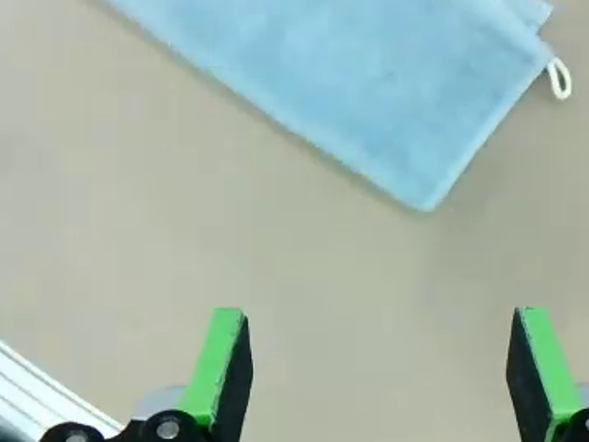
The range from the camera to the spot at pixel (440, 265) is 435 mm.
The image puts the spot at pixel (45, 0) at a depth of 427 mm.
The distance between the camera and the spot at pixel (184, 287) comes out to 455 mm.
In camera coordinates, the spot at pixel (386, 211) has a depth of 432 mm.
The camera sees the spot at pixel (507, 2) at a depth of 397 mm.
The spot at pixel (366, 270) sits 440 mm from the camera.
